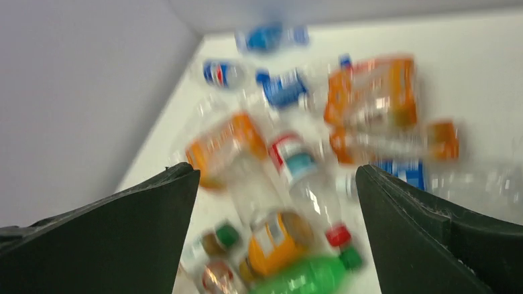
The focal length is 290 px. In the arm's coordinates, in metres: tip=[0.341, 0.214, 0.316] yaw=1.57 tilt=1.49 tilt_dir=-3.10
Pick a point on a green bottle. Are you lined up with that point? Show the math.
Green bottle: at (314, 276)
Going straight down, the gripper lands at: (388, 266)
Error right in the picture ≈ -0.083 m
Error up in the picture ≈ -0.012 m
Picture right, in the arm's axes = (cos(yaw), sin(yaw)) = (cos(1.57), sin(1.57)) = (0.001, 1.000)
Picture up, in the arm's axes = (-sin(yaw), cos(yaw)) = (-1.000, 0.001)
Move = error right × picture right + error up × picture up = -0.083 × (0.001, 1.000) + (-0.012) × (-1.000, 0.001) = (0.012, -0.083) m
Target = tip + move = (0.341, 0.214) + (0.012, -0.083) = (0.353, 0.131) m
Length of the move = √(0.012² + (-0.083)²) = 0.084 m
Lined up (within 0.02 m)? 0.084 ≥ 0.02, so no
